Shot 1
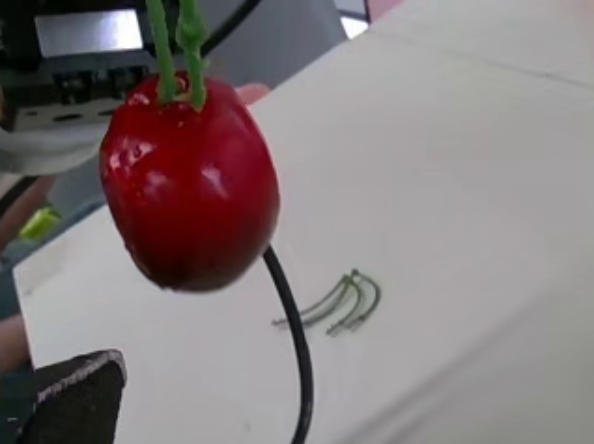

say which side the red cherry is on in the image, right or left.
Left.
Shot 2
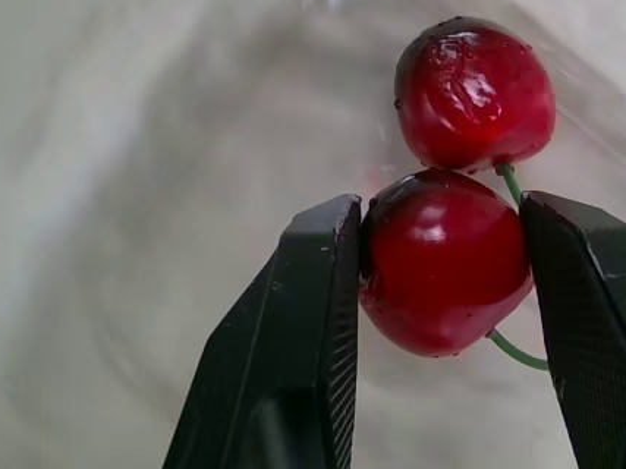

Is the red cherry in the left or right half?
Right.
